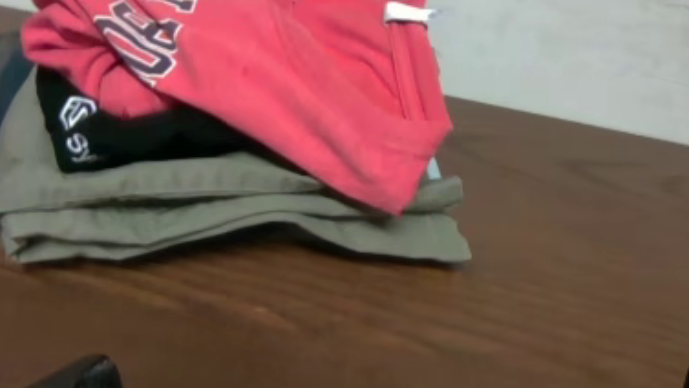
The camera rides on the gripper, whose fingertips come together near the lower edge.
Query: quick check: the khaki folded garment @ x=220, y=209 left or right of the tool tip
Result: Left.
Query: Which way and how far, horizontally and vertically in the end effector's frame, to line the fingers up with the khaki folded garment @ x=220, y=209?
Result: 3.9 inches to the left, 3.4 inches down.
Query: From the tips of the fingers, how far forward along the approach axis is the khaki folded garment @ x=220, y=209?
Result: Around 8.1 inches.
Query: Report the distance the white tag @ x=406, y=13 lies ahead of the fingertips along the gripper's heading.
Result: Around 11.7 inches.
